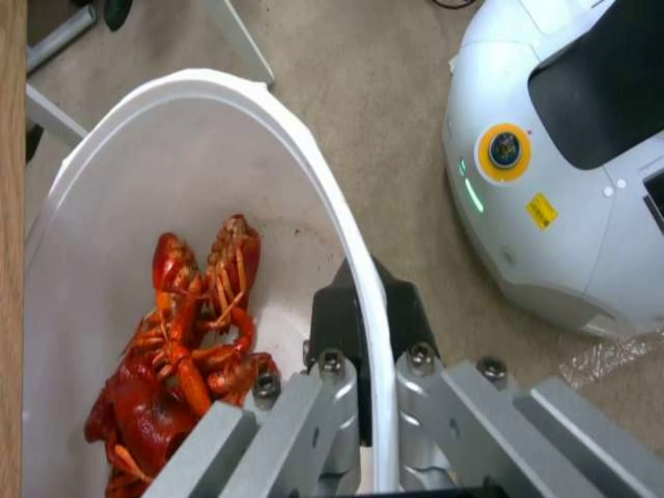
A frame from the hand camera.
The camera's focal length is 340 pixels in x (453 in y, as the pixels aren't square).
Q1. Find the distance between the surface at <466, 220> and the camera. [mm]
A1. 693 millimetres

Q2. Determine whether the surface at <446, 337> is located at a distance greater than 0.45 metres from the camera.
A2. Yes

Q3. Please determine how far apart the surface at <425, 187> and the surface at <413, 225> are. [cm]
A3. 8.0 centimetres

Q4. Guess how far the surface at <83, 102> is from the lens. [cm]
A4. 130.3 centimetres

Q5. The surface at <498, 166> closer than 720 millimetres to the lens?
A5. Yes

